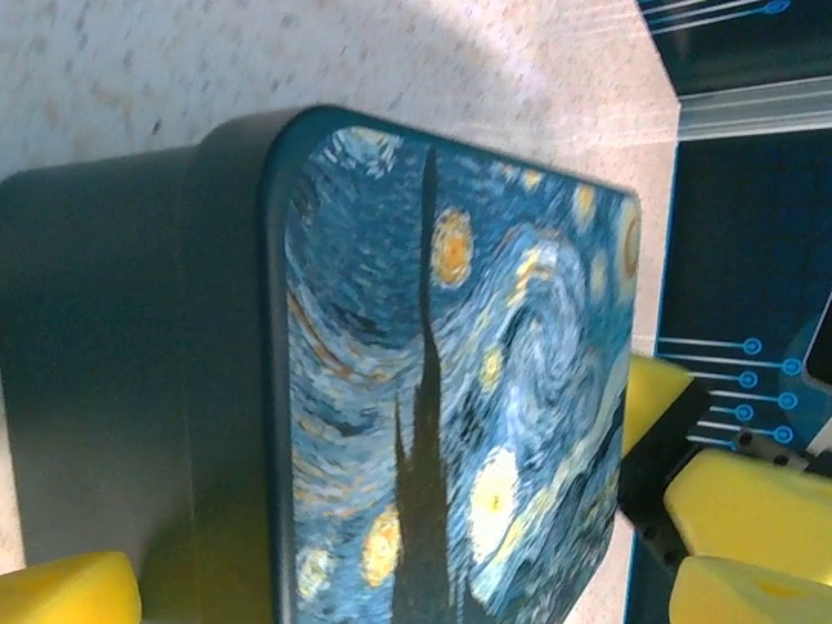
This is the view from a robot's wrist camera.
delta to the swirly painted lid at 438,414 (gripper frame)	right 0.2 inches, then up 0.8 inches, then forward 0.7 inches
